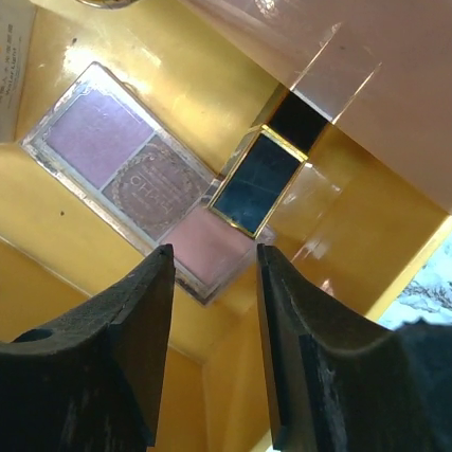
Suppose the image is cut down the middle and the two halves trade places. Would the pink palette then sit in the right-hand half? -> yes
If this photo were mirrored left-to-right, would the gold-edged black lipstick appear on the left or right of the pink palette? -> left
